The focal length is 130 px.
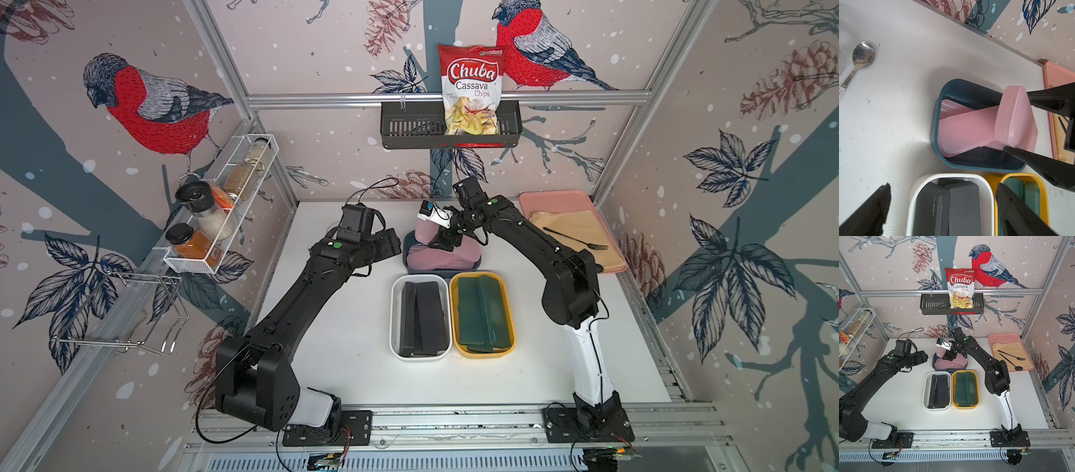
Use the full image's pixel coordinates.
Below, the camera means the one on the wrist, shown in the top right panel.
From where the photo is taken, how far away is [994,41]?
47.1 cm

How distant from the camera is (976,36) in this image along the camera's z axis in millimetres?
415

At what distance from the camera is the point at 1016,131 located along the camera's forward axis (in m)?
0.153

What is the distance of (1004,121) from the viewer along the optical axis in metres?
0.150

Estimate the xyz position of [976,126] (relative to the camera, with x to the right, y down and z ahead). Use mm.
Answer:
(44, 18, 312)

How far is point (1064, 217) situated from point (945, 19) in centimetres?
68.9

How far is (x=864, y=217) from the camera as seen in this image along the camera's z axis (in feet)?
0.200

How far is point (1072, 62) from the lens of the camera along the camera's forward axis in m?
0.626

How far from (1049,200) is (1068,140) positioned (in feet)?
1.251

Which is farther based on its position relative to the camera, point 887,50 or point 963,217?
point 887,50

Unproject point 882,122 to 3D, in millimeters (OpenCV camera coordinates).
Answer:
(-148, 9, 250)

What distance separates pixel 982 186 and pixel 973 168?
0.156 ft

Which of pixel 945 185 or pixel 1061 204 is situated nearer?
pixel 945 185

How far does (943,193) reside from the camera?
222 mm

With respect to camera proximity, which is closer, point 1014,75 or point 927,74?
point 927,74

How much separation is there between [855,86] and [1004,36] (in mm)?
491

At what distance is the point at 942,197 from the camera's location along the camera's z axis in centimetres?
21.9
